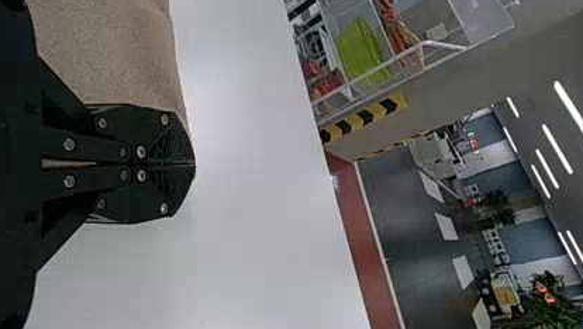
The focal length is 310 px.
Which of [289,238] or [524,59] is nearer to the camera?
[289,238]

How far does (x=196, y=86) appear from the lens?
1.267 feet

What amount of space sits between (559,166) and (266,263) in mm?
9209

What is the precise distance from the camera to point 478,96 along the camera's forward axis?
2346 millimetres

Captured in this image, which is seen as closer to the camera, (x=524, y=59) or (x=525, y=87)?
(x=524, y=59)

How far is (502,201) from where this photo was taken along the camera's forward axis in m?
10.539

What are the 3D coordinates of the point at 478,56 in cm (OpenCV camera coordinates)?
(120.1, -69.4, 192.2)

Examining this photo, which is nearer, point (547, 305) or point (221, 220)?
point (221, 220)

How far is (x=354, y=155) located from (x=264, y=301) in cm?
276.2

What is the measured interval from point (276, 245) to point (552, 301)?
9.127 meters

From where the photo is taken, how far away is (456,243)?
6708mm

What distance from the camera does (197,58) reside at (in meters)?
0.409

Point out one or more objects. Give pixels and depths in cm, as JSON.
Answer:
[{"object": "towel", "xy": [106, 44], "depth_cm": 28.2}]

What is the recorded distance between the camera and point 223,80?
438mm

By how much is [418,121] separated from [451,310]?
328.3 cm

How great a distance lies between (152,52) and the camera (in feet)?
1.019

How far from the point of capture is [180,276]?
274 millimetres

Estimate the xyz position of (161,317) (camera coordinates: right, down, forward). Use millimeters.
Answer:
(-105, 123, 247)
